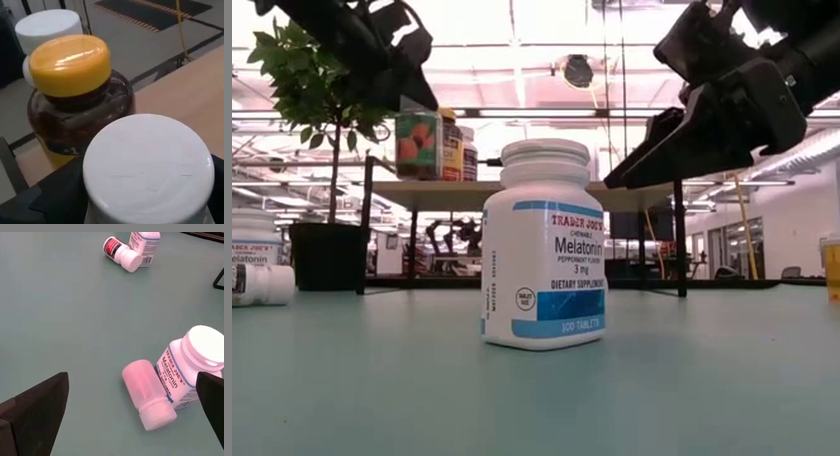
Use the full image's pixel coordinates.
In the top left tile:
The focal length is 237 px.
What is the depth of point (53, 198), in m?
0.066
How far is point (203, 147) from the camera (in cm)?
9.0
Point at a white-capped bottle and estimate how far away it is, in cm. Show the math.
Pixel: (148, 173)
Edges: (85, 183), (214, 183)
Apparent size = 214 − 85 = 129 px
Real size ≈ 4.4 cm
Depth = focal length × real size ÷ apparent size = 237 × 4.4 ÷ 129 = 8.1 cm
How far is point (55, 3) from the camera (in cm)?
309.8
